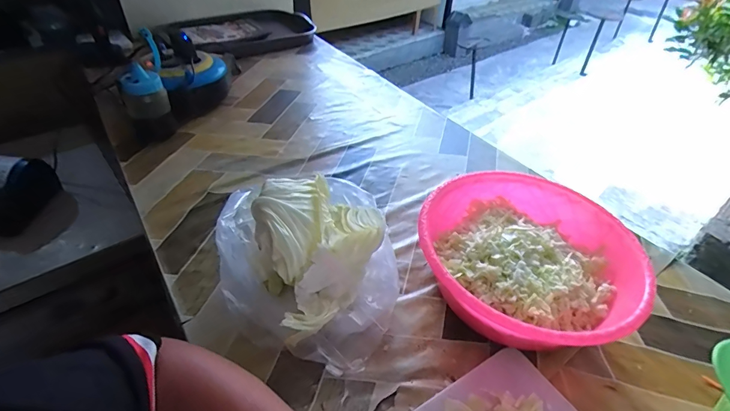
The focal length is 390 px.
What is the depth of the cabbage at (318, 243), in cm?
43.5
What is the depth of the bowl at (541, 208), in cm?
45.9
